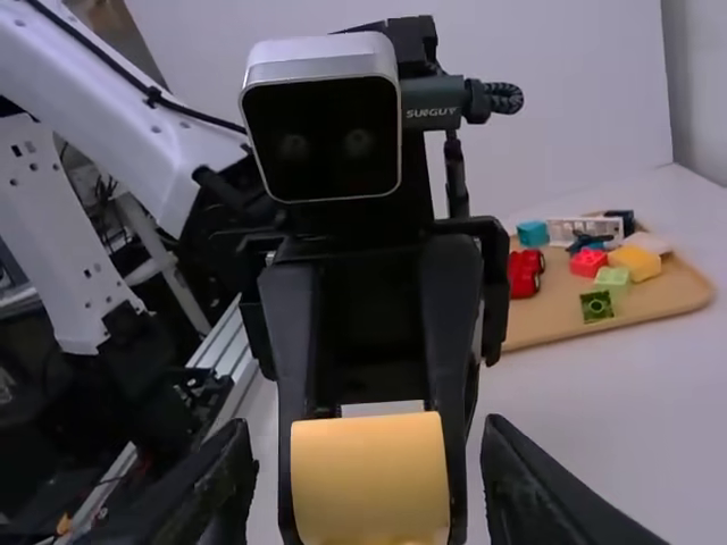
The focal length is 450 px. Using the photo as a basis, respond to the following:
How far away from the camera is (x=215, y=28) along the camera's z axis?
698 mm

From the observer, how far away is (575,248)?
582 millimetres

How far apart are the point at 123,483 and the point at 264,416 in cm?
15.8

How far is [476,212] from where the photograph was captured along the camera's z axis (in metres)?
0.82

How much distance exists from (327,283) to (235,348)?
543mm

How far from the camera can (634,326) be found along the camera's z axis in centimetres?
45.0

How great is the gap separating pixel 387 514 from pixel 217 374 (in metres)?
0.53

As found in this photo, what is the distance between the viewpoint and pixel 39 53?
9.78 inches

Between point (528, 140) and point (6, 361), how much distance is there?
6.434 feet

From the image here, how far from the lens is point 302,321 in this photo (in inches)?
5.23

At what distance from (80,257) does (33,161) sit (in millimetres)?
79

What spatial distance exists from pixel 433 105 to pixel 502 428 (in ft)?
0.31

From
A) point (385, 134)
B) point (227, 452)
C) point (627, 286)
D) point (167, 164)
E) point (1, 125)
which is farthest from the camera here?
point (627, 286)

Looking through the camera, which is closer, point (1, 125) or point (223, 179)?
point (223, 179)

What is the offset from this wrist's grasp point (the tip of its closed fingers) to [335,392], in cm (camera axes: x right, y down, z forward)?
(-1.1, 0.5, 5.9)

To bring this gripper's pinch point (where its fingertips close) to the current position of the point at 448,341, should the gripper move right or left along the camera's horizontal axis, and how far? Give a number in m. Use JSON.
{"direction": "right", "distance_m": 0.022}

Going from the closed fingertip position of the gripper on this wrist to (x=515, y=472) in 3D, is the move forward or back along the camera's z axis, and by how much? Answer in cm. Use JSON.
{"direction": "back", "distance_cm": 2.1}

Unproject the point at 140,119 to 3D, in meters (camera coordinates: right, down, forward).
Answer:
(-0.129, -0.091, 0.254)

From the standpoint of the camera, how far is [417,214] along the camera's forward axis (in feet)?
0.55

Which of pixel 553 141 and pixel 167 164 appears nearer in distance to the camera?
pixel 167 164

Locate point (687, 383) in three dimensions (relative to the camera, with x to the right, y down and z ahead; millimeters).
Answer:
(271, 89, 370)

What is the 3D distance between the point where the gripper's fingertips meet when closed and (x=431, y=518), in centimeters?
1.9

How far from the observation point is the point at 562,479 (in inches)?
2.56

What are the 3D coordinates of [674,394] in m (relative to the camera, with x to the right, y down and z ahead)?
(0.257, 0.097, 0.366)

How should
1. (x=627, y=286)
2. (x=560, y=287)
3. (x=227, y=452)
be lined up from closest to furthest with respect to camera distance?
1. (x=227, y=452)
2. (x=627, y=286)
3. (x=560, y=287)

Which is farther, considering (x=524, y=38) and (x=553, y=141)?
(x=553, y=141)

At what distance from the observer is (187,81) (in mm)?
738
